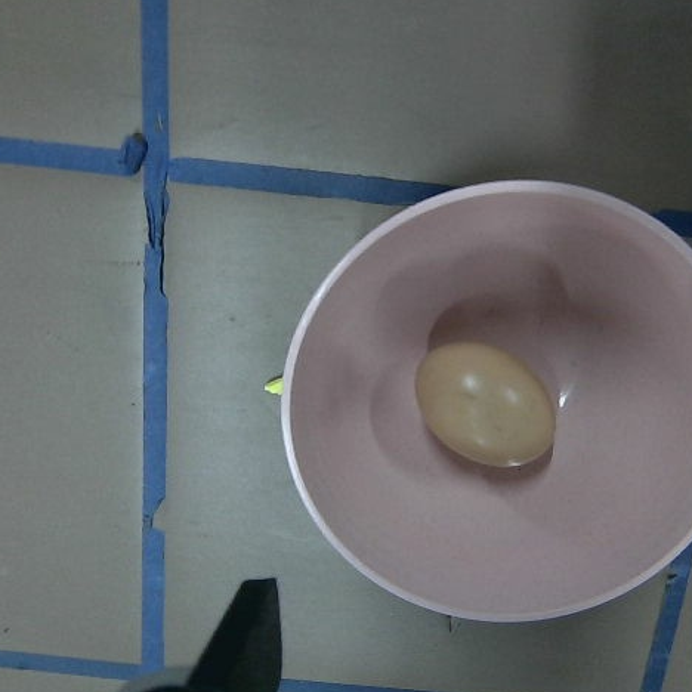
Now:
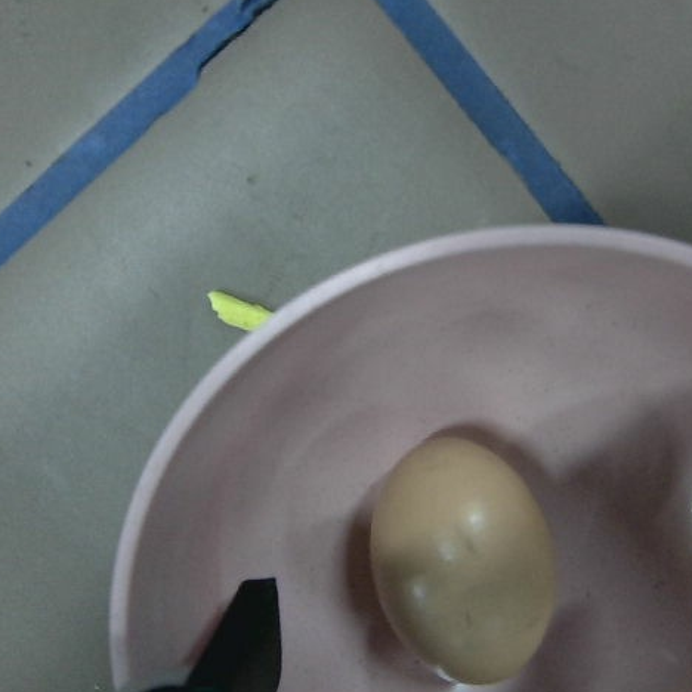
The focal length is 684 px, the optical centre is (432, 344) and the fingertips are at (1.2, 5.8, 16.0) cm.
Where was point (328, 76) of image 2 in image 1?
[219, 238]
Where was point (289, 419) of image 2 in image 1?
[343, 413]
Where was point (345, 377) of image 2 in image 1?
[353, 370]
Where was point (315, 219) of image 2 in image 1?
[277, 309]
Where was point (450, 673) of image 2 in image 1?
[518, 459]
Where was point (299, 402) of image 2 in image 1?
[341, 402]
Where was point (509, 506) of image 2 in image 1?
[480, 361]
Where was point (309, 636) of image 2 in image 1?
[454, 500]
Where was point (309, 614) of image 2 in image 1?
[444, 490]
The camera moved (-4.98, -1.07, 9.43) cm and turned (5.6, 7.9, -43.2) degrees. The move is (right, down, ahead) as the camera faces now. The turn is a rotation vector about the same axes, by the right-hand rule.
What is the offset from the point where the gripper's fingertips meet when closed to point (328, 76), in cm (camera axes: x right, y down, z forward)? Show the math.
Same point in image 1: (219, 238)
Lens distortion: small
Corrected for the turn = (219, 238) rotated by (-5.6, -7.9, 43.2) degrees = (237, 143)
Shift in x = 237 - 328 = -91 px
Pixels from centre = 237 - 432 = -195 px
Depth = (focal length · move right - pixels from centre · move ahead) / shift = (684 · (-4.98) - (-195) · 9.43) / (-91) = (-3406.32 - (-1838.85)) / (-91) = -1567.47 / (-91) = 17.2 cm
Right of the camera = (x - centre x) · depth / focal length = (328 - 432) · 17.2 / 684 = -2.6 cm
Down from the camera = (y - centre y) · depth / focal length = (76 - 344) · 17.2 / 684 = -6.7 cm
From the fingertips = (right, down, depth) - fingertips = (-2.6, -6.7, 17.2) - (1.2, 5.8, 16.0) = (-3.8, -12.5, 1.2) cm
Would closing now pinch that exact spot? no
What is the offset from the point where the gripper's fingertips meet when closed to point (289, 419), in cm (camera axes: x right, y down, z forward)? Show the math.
Same point in image 1: (343, 413)
Lens distortion: small
Corrected for the turn = (343, 413) rotated by (-5.6, -7.9, 43.2) degrees = (203, 360)
Shift in x = 203 - 289 = -86 px
Pixels from centre = 203 - 432 = -229 px
Depth = (focal length · move right - pixels from centre · move ahead) / shift = (684 · (-4.98) - (-229) · 9.43) / (-86) = (-3406.32 - (-2159.47)) / (-86) = -1246.85 / (-86) = 14.5 cm
Right of the camera = (x - centre x) · depth / focal length = (289 - 432) · 14.5 / 684 = -3.0 cm
Down from the camera = (y - centre y) · depth / focal length = (419 - 344) · 14.5 / 684 = 1.6 cm
From the fingertips = (right, down, depth) - fingertips = (-3.0, 1.6, 14.5) - (1.2, 5.8, 16.0) = (-4.2, -4.2, -1.5) cm
Would closing now pinch that exact spot? no
